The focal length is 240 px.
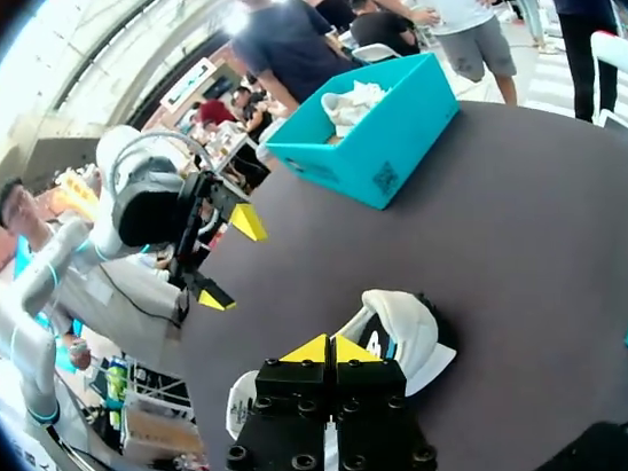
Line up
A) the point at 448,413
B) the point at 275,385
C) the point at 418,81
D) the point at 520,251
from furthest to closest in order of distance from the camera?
the point at 418,81
the point at 520,251
the point at 448,413
the point at 275,385

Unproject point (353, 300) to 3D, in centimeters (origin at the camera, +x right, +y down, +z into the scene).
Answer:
(5.6, 9.3, 33.3)

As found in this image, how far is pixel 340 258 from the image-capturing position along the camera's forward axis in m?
0.396

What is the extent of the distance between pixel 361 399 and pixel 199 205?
0.251m

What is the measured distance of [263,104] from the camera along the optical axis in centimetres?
250.9

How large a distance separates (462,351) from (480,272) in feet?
0.309

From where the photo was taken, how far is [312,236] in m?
0.481

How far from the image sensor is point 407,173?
38.1 centimetres

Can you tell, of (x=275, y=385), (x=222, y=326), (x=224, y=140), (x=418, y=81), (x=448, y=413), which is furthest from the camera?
(x=224, y=140)

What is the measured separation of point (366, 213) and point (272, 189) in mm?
432

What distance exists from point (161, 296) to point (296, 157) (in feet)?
2.552

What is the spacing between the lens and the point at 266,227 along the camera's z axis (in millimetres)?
644

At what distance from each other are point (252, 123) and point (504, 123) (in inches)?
106.82

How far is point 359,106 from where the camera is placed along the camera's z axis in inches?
18.46

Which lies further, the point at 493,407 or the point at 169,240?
the point at 169,240

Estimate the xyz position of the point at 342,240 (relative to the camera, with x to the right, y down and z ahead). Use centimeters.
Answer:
(4.9, 0.8, 41.9)

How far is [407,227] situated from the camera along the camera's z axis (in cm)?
33.7

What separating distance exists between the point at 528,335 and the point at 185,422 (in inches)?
91.12

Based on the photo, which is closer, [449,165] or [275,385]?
[275,385]

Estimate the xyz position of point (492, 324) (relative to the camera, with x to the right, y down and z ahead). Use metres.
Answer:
(0.185, 0.092, 0.189)

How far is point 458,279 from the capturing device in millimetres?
244

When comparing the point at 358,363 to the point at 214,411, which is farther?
the point at 214,411

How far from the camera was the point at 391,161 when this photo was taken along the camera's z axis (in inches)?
13.99
